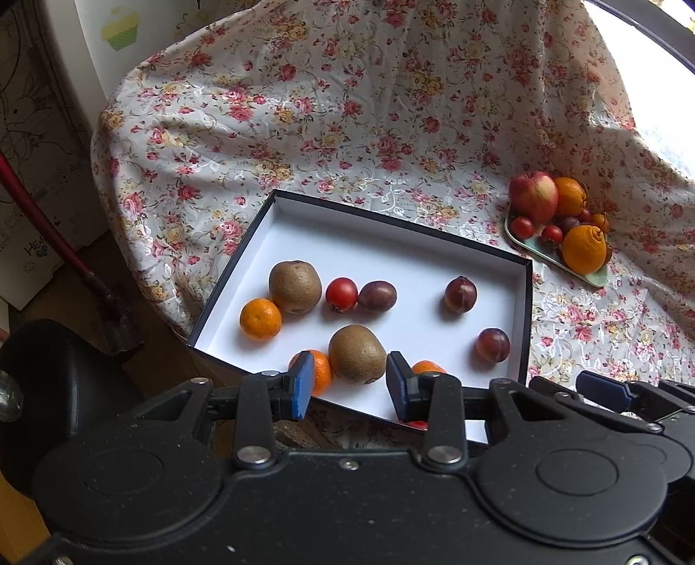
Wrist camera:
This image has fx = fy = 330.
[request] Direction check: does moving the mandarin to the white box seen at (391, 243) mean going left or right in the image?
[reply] right
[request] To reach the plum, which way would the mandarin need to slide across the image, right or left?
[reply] right
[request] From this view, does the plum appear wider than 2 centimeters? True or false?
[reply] true
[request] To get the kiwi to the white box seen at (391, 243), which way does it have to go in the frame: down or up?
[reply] up
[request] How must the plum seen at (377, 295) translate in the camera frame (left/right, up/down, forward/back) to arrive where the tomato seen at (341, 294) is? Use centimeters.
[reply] left: 3.5, up: 0.1 and forward: 0.2
